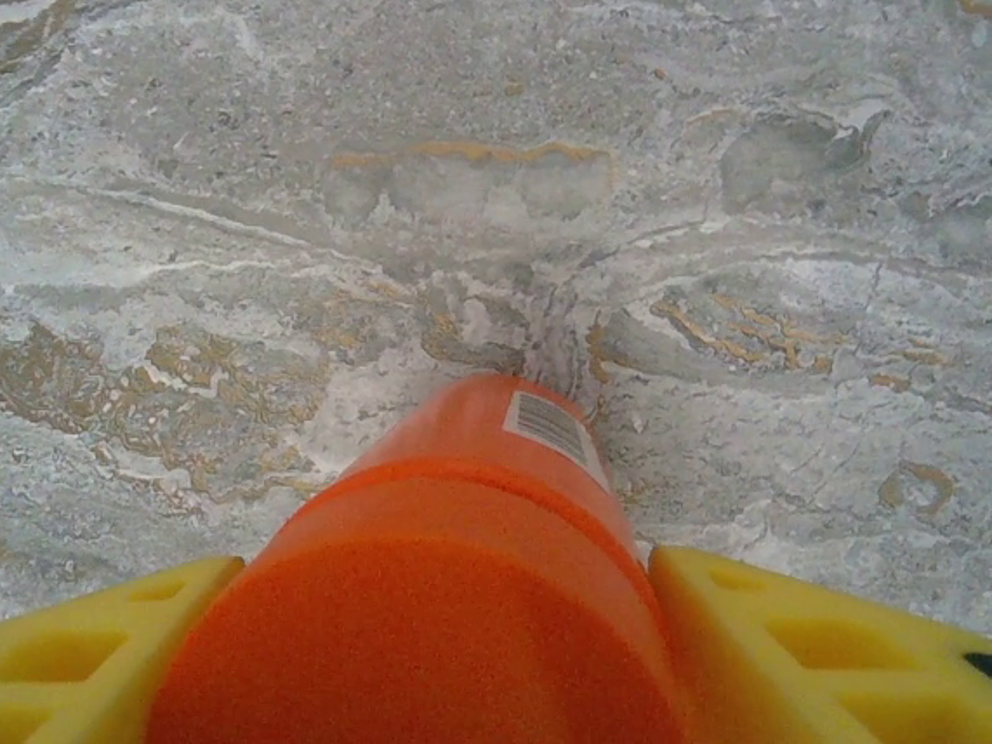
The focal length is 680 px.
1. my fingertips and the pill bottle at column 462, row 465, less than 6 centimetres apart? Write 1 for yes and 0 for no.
1
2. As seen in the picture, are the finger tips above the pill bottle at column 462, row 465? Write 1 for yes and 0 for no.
0
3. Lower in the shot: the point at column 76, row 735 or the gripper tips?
the point at column 76, row 735
